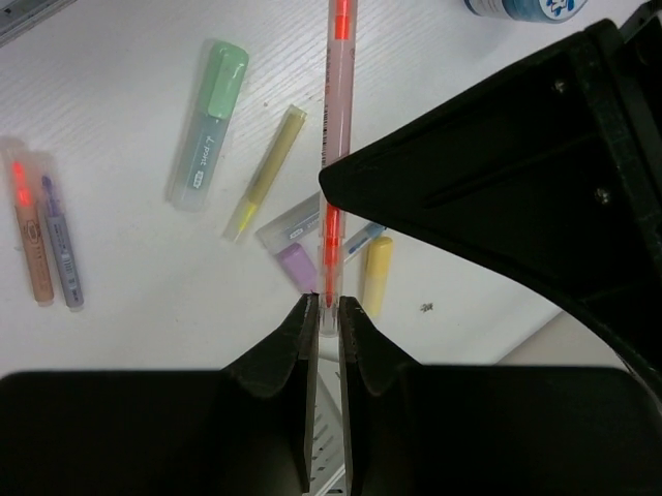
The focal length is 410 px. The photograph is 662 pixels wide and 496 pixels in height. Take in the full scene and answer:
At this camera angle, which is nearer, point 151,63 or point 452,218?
point 452,218

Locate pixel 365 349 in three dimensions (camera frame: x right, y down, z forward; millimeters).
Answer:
(9, 23, 91)

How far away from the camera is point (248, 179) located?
12.44 inches

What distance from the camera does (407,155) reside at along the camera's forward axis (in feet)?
0.40

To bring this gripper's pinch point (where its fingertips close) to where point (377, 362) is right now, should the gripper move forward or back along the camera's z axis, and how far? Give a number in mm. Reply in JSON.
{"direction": "back", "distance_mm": 66}

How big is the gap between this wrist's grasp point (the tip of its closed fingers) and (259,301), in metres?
0.25

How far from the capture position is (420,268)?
0.47 m

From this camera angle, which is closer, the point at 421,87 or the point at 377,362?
the point at 377,362

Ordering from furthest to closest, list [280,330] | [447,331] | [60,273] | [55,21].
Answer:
[447,331] → [60,273] → [55,21] → [280,330]

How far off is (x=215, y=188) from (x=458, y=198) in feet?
0.75

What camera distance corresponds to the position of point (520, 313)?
63.9 centimetres

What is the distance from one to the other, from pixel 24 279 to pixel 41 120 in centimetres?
11.4

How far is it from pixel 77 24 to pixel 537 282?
26.1 centimetres

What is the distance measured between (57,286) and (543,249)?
1.030ft

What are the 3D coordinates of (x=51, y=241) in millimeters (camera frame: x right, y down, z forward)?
(-185, -3, 270)

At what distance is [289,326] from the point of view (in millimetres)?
110

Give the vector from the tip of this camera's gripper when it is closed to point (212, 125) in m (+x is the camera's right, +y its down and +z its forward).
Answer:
(-0.076, -0.101, 0.121)

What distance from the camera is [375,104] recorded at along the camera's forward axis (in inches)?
13.08

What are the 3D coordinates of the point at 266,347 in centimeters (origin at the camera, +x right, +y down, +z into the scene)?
(-1.4, 2.3, 9.3)

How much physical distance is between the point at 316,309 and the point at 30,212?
0.22 m

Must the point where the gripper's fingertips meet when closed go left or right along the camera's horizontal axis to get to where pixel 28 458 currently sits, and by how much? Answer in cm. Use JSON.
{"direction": "left", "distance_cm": 2.2}

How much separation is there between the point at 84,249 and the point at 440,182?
0.874 ft

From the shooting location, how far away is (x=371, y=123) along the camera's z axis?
34.0cm

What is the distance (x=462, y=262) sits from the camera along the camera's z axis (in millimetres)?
499

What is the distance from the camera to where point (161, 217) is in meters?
0.30

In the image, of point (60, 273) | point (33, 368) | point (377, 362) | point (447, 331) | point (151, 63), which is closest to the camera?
point (377, 362)

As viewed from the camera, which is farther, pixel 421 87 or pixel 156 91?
pixel 421 87
